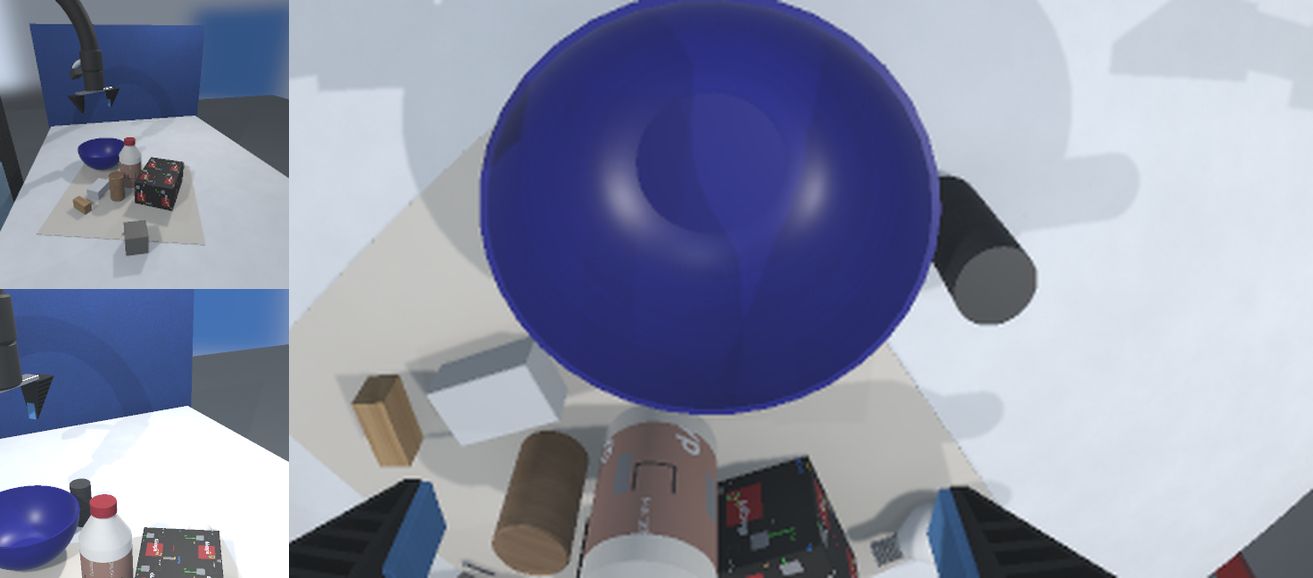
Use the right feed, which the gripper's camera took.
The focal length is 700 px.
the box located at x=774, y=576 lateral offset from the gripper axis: 1.3 inches right.
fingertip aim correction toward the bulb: 4.4 inches right, then 8.2 inches down.
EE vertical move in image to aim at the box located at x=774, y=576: Down.
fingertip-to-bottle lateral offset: 0.9 inches left.
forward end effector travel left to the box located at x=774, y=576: 5.3 inches.
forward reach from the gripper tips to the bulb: 6.9 inches.
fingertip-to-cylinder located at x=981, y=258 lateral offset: 3.9 inches right.
